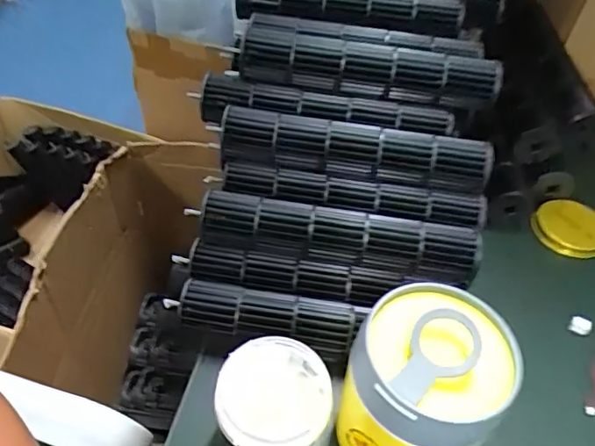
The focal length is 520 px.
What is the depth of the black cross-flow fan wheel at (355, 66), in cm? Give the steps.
Edge pixels: (240, 51), (500, 89)
True span ≈ 23.6 cm
Apparent span = √((500 - 240)² + (89 - 51)²) = 263 px
Distance from the camera = focal length × true span / apparent span = 520 × 23.6 / 263 = 46.7 cm
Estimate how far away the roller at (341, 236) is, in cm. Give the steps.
Edge pixels: (202, 215), (480, 258)
True span ≈ 23.7 cm
Apparent span = √((480 - 202)² + (258 - 215)²) = 281 px
Distance from the camera = focal length × true span / apparent span = 520 × 23.7 / 281 = 43.9 cm
